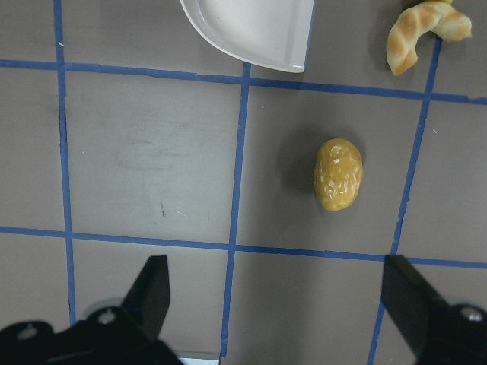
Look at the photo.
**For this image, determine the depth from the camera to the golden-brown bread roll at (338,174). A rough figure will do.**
43 cm.

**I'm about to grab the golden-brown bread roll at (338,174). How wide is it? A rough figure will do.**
6 cm.

